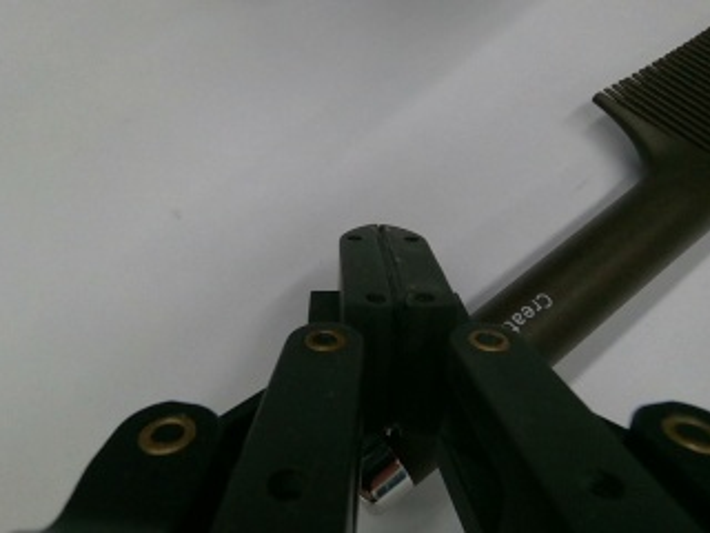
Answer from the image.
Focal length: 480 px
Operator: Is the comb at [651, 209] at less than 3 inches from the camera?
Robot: no
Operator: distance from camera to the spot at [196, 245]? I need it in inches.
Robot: 5.1 inches
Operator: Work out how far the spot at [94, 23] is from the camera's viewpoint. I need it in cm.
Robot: 16.8 centimetres
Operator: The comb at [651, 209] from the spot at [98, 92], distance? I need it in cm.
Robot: 16.2 centimetres
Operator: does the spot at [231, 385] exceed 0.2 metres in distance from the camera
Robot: no
